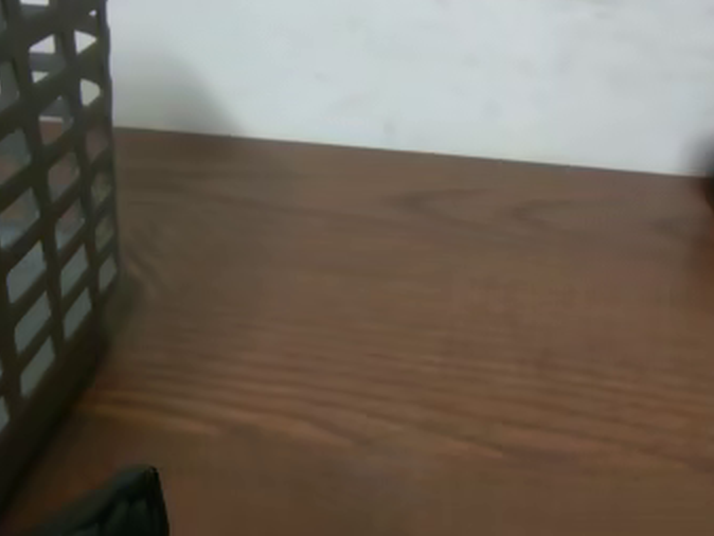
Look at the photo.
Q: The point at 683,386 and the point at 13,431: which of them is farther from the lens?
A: The point at 683,386.
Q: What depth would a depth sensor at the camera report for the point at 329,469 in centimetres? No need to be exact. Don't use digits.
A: Thirty-one centimetres.
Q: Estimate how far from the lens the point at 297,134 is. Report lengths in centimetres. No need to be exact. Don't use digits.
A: Sixty-two centimetres.
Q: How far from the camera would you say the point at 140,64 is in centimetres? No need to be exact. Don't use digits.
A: Sixty-one centimetres.
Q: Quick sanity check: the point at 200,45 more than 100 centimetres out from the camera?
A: No.
